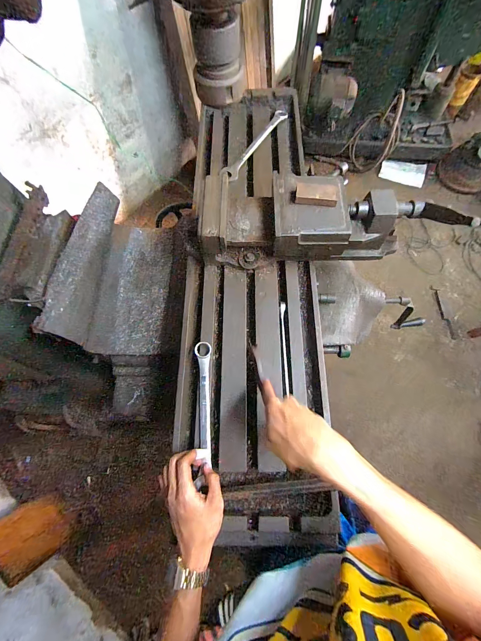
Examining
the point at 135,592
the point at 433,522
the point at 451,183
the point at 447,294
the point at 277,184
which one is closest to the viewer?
the point at 433,522

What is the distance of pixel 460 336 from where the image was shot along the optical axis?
57.25 inches

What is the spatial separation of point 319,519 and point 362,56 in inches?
81.60

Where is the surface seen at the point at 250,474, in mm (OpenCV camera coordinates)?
(17, 258, 471)

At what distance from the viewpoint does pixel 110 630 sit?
1032 millimetres

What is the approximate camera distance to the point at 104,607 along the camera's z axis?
108.7 cm

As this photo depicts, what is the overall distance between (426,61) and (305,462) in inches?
84.26

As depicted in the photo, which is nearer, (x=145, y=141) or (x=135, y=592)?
(x=135, y=592)

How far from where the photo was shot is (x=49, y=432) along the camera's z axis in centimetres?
125.5

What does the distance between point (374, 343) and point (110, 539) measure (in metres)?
1.528

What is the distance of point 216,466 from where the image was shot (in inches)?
18.01

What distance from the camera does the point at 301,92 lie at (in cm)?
148.7

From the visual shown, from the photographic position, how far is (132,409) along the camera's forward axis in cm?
73.7

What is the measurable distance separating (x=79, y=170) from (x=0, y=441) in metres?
1.284

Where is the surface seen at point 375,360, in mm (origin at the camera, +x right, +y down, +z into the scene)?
(711, 210, 1486)

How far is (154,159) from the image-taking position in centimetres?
166.6

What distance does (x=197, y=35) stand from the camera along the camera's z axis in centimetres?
29.3

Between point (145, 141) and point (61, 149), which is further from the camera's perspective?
point (145, 141)

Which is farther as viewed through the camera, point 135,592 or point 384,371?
point 384,371

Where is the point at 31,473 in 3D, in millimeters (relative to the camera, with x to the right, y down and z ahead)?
(-910, 666, 1225)

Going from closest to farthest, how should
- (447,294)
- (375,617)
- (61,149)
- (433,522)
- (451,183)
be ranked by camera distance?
1. (375,617)
2. (433,522)
3. (61,149)
4. (447,294)
5. (451,183)

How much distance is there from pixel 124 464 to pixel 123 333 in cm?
89.9

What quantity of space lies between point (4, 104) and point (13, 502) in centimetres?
155.0
